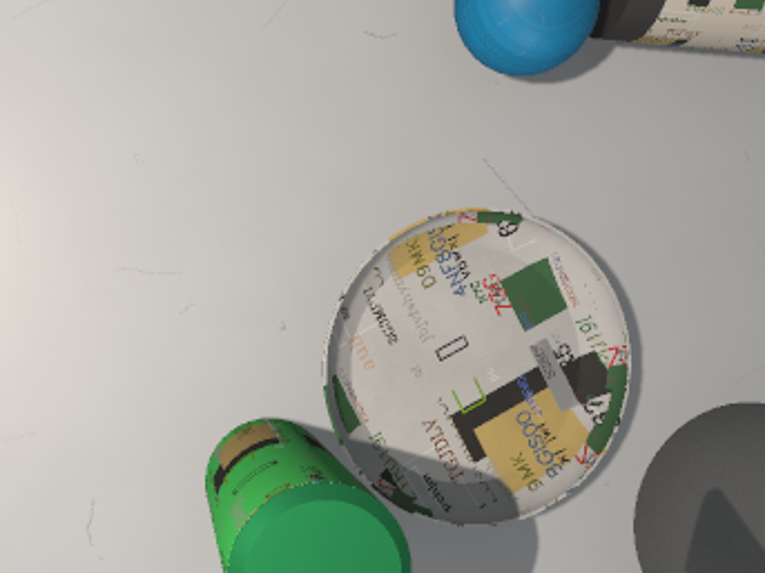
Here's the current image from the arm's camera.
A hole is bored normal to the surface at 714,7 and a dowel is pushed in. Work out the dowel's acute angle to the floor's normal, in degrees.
42
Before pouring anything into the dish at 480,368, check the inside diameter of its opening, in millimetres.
130
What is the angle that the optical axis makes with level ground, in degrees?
76
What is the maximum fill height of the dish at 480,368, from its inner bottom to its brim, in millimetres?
16
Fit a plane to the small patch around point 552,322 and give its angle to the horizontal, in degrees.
0
